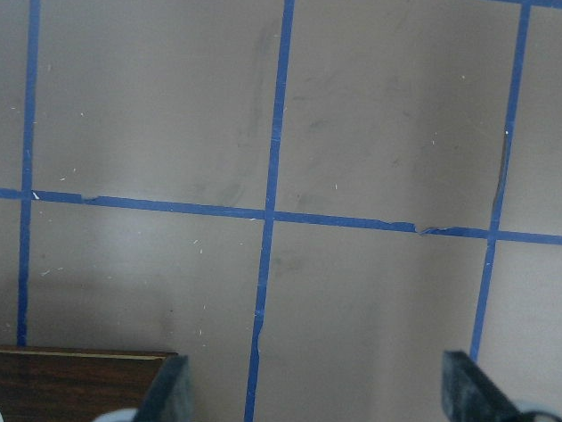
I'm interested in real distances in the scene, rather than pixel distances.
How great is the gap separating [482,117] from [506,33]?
0.085 metres

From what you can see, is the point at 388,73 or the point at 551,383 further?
the point at 551,383

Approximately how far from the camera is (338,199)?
1.405 ft

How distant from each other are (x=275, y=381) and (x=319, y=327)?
76 mm

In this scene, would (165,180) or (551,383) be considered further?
(551,383)

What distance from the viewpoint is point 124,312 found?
434 mm

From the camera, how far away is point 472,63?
0.417 meters

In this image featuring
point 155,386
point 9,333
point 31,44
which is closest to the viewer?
point 155,386

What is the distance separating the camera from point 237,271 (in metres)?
0.433

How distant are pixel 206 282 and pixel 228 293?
0.026 m

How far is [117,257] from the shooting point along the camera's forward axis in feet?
1.400

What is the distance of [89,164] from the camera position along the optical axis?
414 millimetres

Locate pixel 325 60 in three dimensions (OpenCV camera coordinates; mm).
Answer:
(44, -149, 411)

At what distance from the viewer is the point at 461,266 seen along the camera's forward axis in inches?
17.41

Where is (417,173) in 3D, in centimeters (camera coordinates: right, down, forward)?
(14.1, -3.9, 42.8)

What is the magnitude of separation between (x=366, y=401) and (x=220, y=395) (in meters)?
0.161

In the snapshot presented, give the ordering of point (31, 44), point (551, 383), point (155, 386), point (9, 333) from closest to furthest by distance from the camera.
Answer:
point (155, 386)
point (31, 44)
point (9, 333)
point (551, 383)

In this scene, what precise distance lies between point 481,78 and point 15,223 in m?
0.495

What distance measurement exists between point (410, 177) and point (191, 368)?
0.307 metres

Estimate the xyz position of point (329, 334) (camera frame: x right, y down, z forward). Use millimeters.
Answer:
(52, 133, 445)

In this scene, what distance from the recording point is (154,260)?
16.87 inches

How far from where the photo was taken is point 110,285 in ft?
1.410
